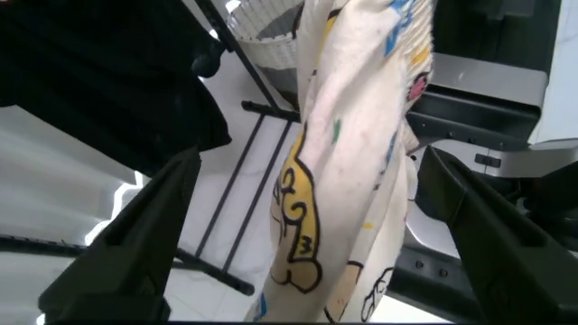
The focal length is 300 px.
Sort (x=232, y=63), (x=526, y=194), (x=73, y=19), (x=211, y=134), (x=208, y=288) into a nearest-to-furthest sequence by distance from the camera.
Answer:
(x=526, y=194), (x=73, y=19), (x=211, y=134), (x=208, y=288), (x=232, y=63)

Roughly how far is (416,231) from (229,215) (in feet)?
3.25

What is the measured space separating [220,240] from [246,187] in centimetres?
24.1

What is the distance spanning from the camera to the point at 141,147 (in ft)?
2.69

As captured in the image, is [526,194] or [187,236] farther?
[187,236]

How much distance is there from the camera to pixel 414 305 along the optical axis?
294 mm

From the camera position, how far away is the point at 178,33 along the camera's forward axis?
1.817 ft

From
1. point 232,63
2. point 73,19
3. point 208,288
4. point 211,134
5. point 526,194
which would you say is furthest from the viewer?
point 232,63

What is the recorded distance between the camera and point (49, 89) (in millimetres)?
595

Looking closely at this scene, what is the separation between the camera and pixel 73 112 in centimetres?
65.2

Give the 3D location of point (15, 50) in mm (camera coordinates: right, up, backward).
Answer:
(-483, 208, -518)

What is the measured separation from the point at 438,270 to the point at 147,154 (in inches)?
31.08

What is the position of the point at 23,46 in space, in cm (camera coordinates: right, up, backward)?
(-46.9, 21.4, -51.7)

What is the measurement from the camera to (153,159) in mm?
871

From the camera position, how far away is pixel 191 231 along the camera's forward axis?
49.21 inches

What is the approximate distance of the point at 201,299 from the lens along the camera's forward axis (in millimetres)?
1122

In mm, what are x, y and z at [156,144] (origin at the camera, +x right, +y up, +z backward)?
(-371, 60, -839)

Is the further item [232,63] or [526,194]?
[232,63]

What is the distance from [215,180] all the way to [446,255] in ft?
3.66

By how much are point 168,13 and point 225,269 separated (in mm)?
916

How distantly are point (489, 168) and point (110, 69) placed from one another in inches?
26.77

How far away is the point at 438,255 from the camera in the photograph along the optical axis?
0.32 m

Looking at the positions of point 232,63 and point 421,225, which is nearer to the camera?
point 421,225
